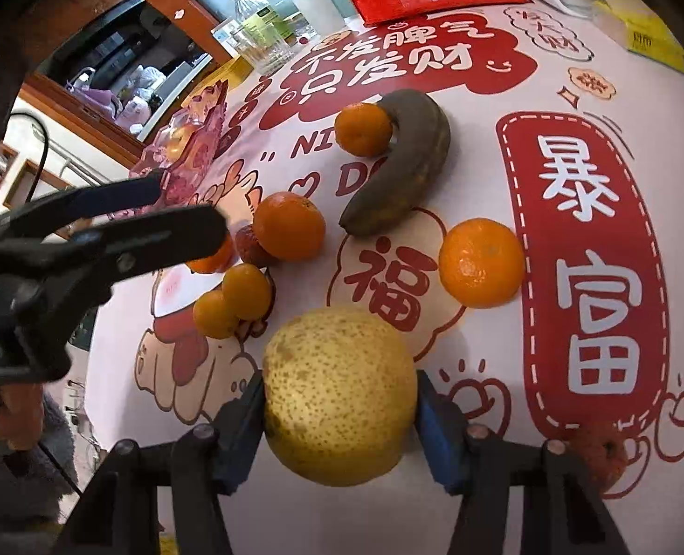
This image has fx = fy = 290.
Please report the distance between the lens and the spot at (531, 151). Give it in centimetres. Maybe 14.1 centimetres.
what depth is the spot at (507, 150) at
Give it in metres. Roughly 0.149 metres from the viewpoint.
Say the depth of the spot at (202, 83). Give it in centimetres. I'd say 51.5 centimetres.
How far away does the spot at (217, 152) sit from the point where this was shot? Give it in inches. I'd estimate 13.6 inches.
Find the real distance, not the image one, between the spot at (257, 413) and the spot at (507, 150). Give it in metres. The distance is about 0.199 metres.
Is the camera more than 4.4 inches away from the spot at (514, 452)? no
